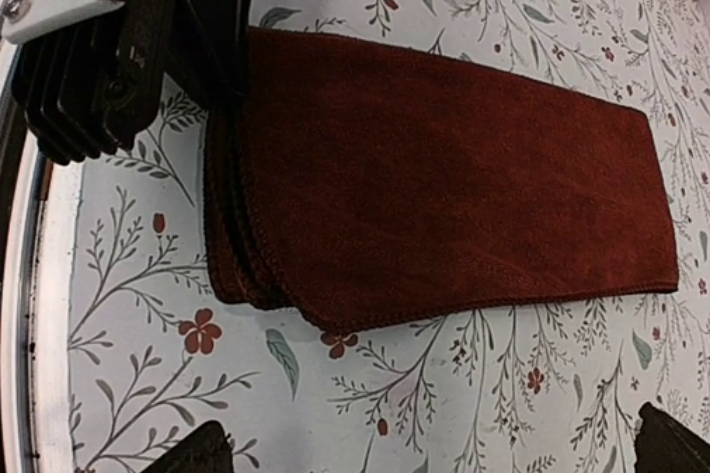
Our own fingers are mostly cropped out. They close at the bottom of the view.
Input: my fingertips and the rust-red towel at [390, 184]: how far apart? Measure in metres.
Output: 0.150 m.
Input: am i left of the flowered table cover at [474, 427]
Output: Yes.
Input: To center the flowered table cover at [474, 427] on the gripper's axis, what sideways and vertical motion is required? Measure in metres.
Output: Right 0.024 m, down 0.118 m.
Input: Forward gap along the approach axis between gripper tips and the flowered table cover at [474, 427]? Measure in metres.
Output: 0.099 m.
